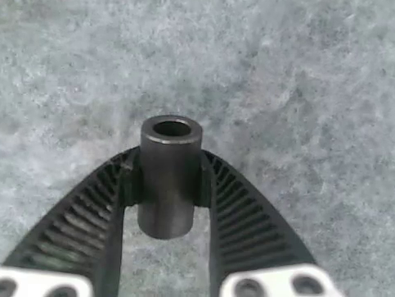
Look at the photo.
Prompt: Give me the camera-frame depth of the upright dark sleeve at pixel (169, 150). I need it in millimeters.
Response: approximately 110 millimeters

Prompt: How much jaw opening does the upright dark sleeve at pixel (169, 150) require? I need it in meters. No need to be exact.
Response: approximately 0.02 meters

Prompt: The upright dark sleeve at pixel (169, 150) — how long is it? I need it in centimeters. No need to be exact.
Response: approximately 4 centimeters

